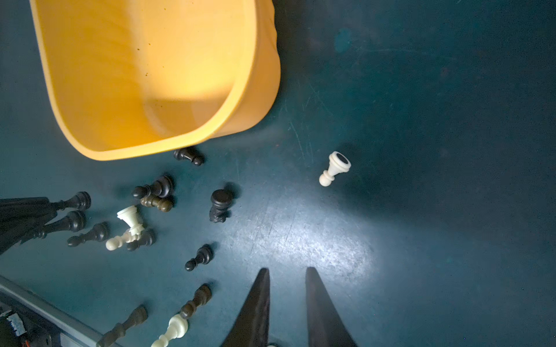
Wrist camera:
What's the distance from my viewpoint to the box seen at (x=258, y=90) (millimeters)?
108 mm
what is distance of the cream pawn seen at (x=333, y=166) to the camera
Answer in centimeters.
13.7 cm
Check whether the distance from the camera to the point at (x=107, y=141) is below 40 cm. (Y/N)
Y
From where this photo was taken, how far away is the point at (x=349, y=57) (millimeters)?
138 mm
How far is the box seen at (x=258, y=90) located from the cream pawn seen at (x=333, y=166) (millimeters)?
69 mm
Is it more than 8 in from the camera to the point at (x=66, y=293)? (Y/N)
Y
